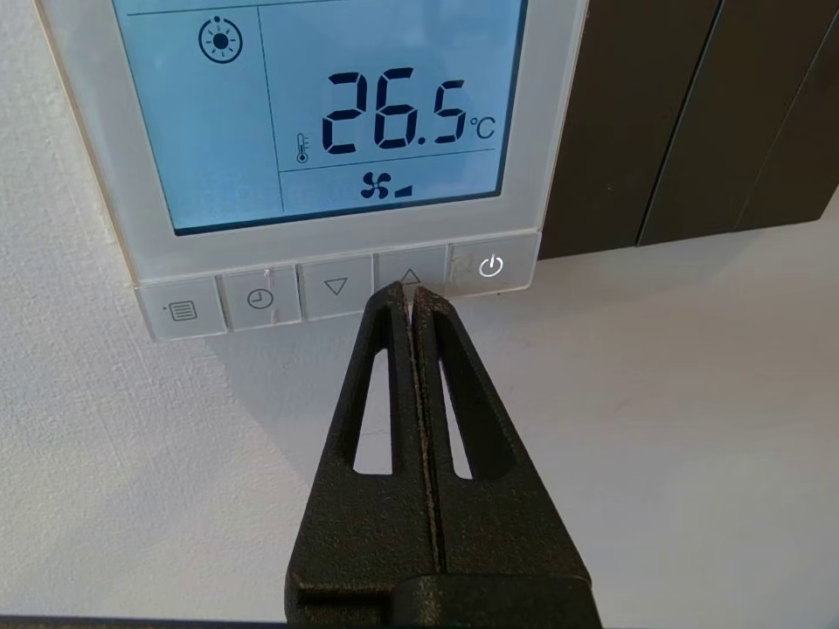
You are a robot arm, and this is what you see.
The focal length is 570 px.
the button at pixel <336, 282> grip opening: 0.6 inches
